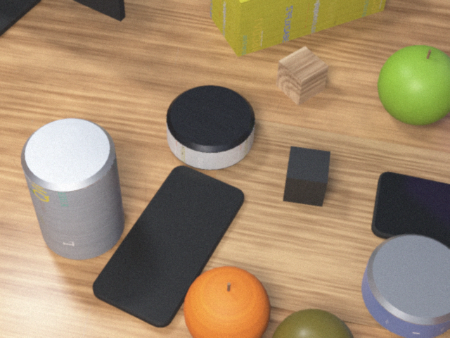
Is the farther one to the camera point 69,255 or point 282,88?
point 282,88

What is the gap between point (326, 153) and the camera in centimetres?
70.2

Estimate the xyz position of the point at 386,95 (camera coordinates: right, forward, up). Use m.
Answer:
(0.157, 0.746, 0.071)

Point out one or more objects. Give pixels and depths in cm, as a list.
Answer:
- cube (301,75): 76.6 cm
- phone (169,246): 67.1 cm

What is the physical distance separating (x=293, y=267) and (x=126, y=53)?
0.311 metres

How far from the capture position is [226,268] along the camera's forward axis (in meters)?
0.603

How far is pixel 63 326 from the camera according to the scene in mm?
633

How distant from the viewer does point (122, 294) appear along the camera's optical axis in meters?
0.641

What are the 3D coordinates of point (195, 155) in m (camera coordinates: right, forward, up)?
(-0.028, 0.715, 0.012)

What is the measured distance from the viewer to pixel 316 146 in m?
0.755

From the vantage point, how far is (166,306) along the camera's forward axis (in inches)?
25.02

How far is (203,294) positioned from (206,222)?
0.368ft

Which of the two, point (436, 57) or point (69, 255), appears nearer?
point (69, 255)

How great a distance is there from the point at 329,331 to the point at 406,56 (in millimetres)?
301

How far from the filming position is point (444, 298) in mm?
618

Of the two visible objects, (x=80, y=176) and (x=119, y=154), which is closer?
(x=80, y=176)

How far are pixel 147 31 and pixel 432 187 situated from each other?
13.92 inches

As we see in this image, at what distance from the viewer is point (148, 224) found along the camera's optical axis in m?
0.684
